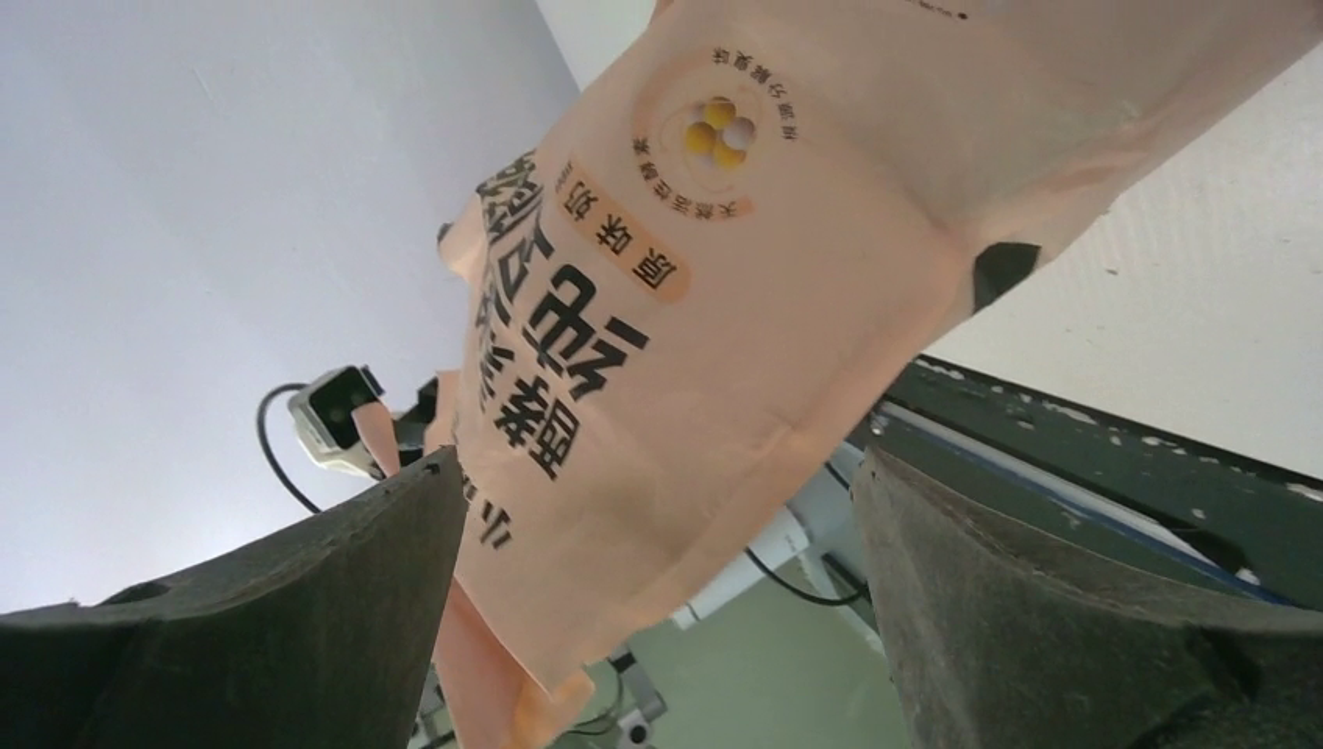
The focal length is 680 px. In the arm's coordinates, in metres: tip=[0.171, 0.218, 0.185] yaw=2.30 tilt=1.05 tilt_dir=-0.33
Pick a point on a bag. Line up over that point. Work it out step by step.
Bag: at (810, 222)
Going straight down, the gripper lands at: (1234, 73)
Error right in the picture ≈ -0.022 m
Error up in the picture ≈ 0.013 m (measured parallel to the ground, though from here the point appears below the landing spot)
Picture right, in the arm's axes = (cos(yaw), sin(yaw)) = (cos(2.30), sin(2.30)) = (-0.666, 0.746)
Picture up, in the arm's axes = (-sin(yaw), cos(yaw)) = (-0.746, -0.666)
Move = error right × picture right + error up × picture up = -0.022 × (-0.666, 0.746) + 0.013 × (-0.746, -0.666) = (0.005, -0.025) m
New position = tip + move = (0.171, 0.218) + (0.005, -0.025) = (0.176, 0.193) m
Length of the move = √(0.005² + (-0.025)²) = 0.025 m
Lined up to begin with (within 0.02 m)? 0.025 ≥ 0.02, so no
